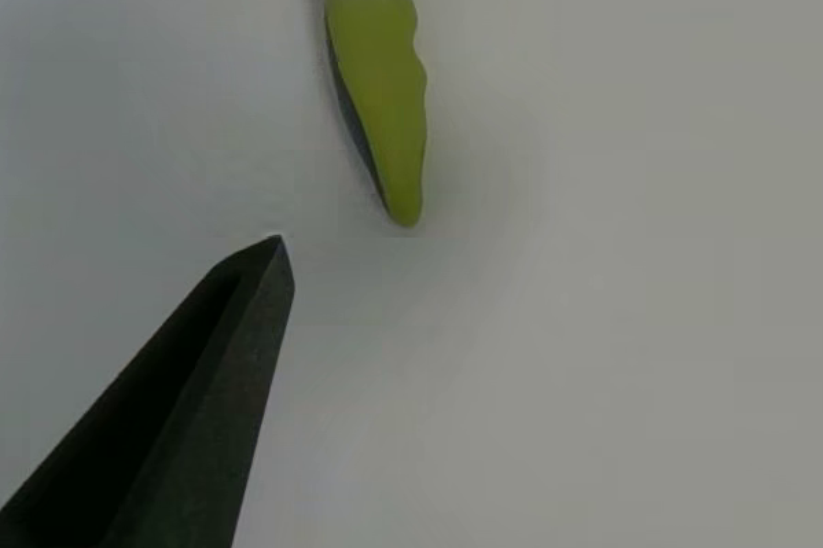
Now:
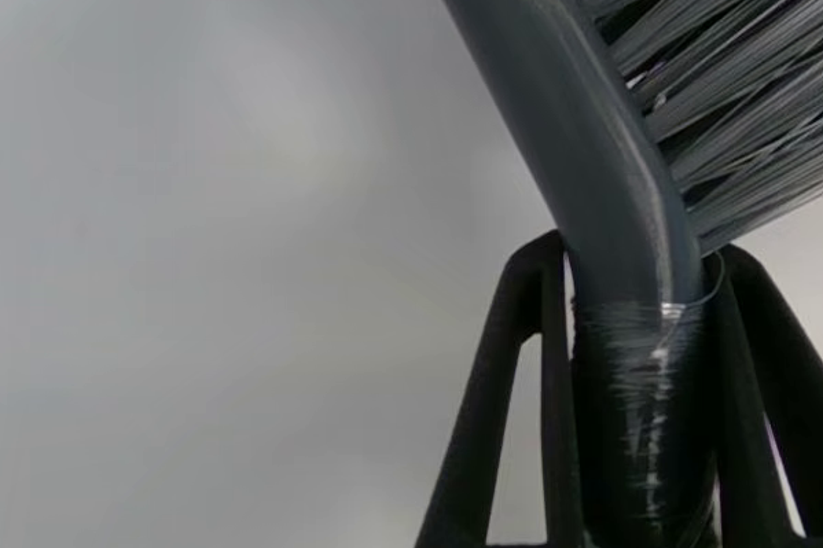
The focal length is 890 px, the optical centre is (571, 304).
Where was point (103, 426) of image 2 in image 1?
[102, 27]
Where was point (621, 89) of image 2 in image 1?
out of view
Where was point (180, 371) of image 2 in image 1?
[163, 1]
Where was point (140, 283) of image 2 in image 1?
out of view
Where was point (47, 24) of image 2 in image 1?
out of view
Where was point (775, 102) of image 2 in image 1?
out of view
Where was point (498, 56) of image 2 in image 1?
out of view
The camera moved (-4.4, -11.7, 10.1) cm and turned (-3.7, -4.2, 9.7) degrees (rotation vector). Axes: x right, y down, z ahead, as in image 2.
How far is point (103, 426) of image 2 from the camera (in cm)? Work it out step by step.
In image 1: (102, 27)
Lens distortion: small
With the camera's turn undone = (102, 27) rotated by (3.7, 4.2, -9.7) degrees = (131, 51)
Disparity in y = 51 - 426 = -375 px
Pixels from centre = 51 - 304 = -253 px
Depth = (focal length × move down - pixels from centre × move ahead) / disparity = (890 × (-11.7) - (-253) × 10.1) / (-375) = (-10413 - (-2555.3)) / (-375) = -7857.7 / (-375) = 21.0 cm
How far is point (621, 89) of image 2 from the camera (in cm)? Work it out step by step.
In image 1: out of view, so can't triangulate
Estimated depth ≈ 11.3 cm
